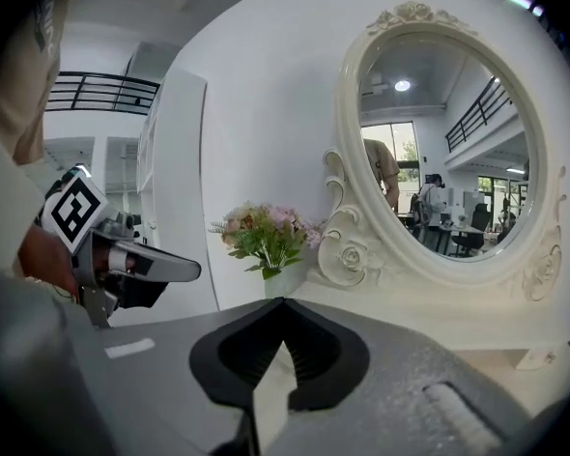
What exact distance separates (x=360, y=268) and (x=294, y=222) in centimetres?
17.6

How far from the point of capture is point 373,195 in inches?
9.84

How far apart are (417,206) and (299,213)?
0.279 metres

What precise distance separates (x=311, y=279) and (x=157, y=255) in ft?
1.115

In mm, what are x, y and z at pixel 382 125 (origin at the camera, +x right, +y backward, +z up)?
(208, -239, 219)

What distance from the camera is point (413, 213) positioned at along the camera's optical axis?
9.29 inches

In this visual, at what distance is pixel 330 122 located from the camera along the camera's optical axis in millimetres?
309

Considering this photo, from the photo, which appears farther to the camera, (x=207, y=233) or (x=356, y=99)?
(x=207, y=233)

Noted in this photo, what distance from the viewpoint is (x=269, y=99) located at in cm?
39.5

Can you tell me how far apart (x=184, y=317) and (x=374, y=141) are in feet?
3.559

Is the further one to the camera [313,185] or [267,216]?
[313,185]

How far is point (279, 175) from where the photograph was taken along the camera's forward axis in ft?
1.379

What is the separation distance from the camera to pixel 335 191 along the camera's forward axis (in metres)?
0.302

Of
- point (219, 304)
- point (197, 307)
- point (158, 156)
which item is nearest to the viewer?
point (158, 156)

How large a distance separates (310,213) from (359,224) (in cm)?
13.6

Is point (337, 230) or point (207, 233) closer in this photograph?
point (337, 230)

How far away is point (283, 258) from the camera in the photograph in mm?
379

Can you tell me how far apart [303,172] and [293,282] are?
0.305m

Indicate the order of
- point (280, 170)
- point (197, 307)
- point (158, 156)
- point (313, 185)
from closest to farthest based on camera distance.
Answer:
1. point (313, 185)
2. point (280, 170)
3. point (158, 156)
4. point (197, 307)

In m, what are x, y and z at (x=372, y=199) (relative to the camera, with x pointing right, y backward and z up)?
(0.167, -0.252, 0.054)

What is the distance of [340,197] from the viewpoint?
29.7cm

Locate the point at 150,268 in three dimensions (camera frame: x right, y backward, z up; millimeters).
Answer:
(-142, -118, -43)

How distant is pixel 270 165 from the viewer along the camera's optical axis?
435 millimetres
